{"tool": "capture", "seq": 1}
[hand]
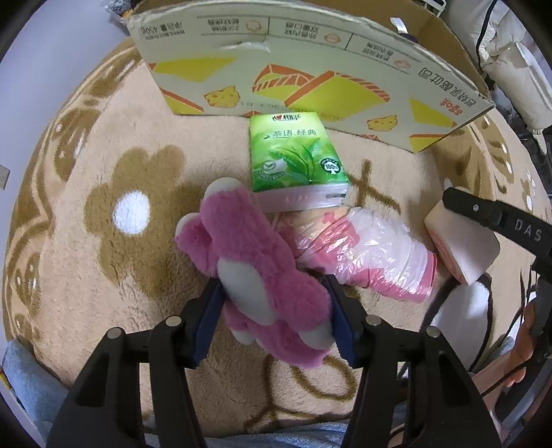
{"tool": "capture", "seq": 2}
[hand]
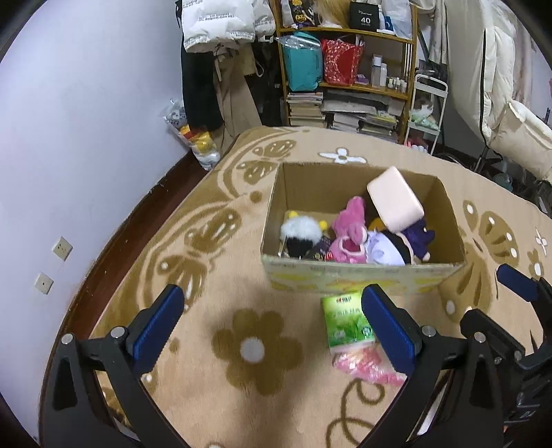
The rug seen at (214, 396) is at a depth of 0.20 metres.
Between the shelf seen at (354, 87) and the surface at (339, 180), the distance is 0.93 metres.
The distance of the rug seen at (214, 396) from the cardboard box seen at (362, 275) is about 0.24 metres.
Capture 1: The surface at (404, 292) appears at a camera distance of 0.13 metres.
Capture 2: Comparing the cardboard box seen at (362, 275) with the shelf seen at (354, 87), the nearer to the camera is the cardboard box.
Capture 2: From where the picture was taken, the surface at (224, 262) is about 0.33 metres away.
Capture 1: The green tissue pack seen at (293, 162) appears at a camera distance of 0.11 metres.
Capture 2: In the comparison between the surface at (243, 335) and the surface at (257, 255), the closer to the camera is the surface at (243, 335).
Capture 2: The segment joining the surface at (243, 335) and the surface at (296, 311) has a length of 0.08 metres.
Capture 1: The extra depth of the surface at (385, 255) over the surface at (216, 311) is 0.04 metres.
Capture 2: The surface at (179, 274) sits 0.33 metres from the camera.
